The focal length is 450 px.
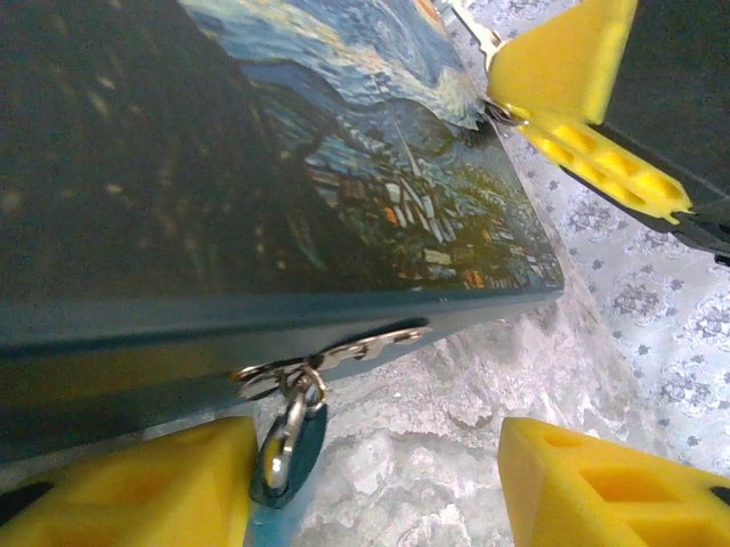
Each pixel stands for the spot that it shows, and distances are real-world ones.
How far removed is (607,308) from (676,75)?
1.719 ft

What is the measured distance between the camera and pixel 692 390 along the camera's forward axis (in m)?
0.52

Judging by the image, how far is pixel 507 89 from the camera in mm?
125

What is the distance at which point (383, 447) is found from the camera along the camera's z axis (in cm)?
15.2

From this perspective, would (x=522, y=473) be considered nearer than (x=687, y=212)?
Yes

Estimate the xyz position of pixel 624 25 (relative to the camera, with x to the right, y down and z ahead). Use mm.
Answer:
(58, -57, 101)

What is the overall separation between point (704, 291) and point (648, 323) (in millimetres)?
68

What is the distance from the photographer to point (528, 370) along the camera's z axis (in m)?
0.28

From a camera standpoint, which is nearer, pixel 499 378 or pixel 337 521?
pixel 337 521

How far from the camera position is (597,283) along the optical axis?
0.56 meters

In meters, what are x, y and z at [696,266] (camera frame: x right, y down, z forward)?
(0.373, -0.009, 0.506)

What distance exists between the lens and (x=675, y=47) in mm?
98

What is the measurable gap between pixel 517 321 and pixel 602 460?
23.6 centimetres

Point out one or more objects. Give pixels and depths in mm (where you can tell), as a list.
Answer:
- metal hasp [342,351]
- key [473,29]
- small silvery padlock [283,442]: 79 mm

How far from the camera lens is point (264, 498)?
0.272 feet

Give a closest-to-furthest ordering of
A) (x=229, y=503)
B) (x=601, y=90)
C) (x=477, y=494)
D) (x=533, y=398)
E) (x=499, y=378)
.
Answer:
(x=229, y=503), (x=601, y=90), (x=477, y=494), (x=499, y=378), (x=533, y=398)

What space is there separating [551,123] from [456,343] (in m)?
0.13

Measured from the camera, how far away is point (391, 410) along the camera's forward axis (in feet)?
0.54
